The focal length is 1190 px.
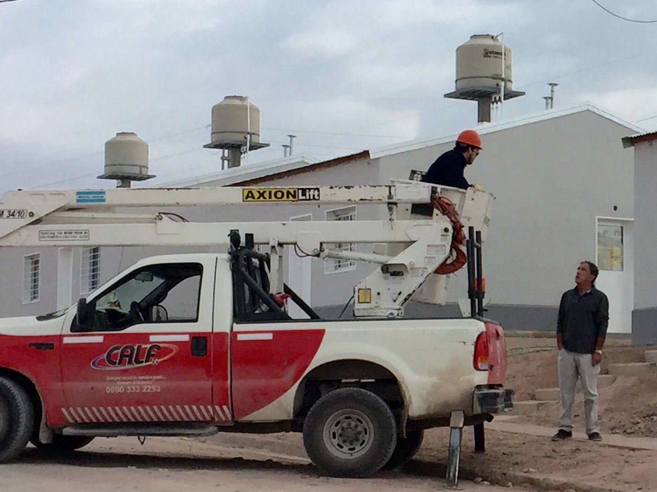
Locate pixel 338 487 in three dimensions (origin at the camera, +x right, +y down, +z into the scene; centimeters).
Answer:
(9, 202, 1000)

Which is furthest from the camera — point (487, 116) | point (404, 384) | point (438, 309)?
point (487, 116)

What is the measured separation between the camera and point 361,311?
37.4ft

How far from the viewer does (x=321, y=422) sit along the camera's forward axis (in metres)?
10.6

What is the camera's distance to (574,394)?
41.5ft

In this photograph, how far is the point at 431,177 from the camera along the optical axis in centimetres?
1184

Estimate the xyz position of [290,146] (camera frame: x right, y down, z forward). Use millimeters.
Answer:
(-1255, -3293, 39425)

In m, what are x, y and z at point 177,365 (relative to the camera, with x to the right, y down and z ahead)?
(-1.38, 1.09, 10.90)

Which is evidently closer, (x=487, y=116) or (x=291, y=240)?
(x=291, y=240)

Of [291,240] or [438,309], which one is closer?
[291,240]

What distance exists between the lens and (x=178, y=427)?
1101 cm

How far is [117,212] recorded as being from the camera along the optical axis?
12410 mm

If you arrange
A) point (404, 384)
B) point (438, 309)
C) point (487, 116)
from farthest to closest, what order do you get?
1. point (487, 116)
2. point (438, 309)
3. point (404, 384)

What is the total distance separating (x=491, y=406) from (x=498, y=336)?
89 centimetres

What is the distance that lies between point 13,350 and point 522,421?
22.1 ft

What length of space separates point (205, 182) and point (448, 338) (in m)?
20.6

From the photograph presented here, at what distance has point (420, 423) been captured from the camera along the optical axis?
35.4 feet

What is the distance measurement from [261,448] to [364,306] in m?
3.40

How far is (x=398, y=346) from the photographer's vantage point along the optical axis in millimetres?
10636

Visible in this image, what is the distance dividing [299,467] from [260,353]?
1440mm

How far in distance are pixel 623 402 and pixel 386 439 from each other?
545cm

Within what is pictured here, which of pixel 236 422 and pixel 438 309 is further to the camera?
pixel 438 309

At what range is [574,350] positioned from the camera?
12575mm
